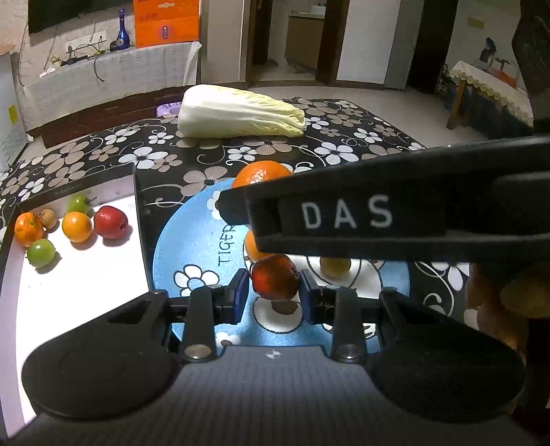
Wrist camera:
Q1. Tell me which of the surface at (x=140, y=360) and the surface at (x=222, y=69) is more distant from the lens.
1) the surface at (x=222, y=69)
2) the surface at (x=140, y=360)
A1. 1)

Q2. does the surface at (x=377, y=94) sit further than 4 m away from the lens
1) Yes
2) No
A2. 2)

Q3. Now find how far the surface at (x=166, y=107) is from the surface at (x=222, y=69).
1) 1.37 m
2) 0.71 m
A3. 2)

